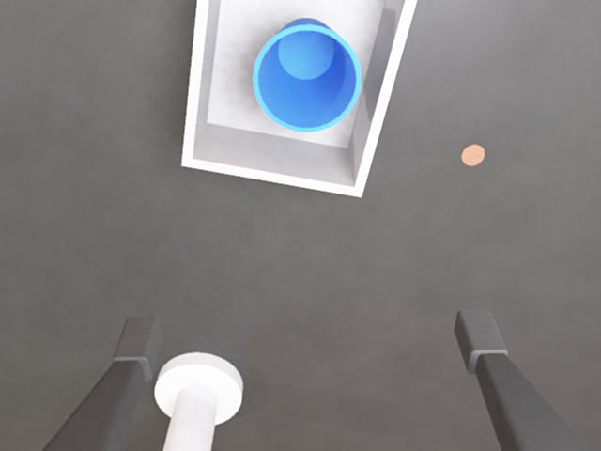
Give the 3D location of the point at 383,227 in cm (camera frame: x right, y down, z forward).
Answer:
(7.4, 0.2, 50.2)

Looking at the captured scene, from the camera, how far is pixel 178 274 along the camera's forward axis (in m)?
0.528

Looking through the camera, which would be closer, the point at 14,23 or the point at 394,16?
the point at 394,16

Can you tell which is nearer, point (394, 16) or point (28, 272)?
point (394, 16)

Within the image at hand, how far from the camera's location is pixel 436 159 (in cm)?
46.9

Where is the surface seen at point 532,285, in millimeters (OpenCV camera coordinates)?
(221, 57, 534)

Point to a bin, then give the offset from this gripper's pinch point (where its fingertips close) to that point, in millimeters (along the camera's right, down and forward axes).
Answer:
(237, 114), offset (-53, -116, 285)

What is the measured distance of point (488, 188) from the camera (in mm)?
482

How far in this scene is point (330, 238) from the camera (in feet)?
1.665

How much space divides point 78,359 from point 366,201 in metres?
0.342

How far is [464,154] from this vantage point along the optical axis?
464mm

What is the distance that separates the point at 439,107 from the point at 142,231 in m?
0.278

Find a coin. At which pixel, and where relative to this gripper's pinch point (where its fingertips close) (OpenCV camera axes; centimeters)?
(472, 154), offset (14.0, -8.7, 30.4)

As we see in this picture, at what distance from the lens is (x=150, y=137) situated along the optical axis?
45.9 centimetres

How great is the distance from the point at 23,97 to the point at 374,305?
14.02 inches

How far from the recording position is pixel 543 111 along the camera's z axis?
448 millimetres

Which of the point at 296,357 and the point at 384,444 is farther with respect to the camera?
the point at 384,444

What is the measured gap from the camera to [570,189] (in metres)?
0.483

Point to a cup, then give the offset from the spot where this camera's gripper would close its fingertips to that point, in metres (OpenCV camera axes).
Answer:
[307, 76], offset (0.003, -0.141, 0.266)

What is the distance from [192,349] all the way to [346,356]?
0.523 feet
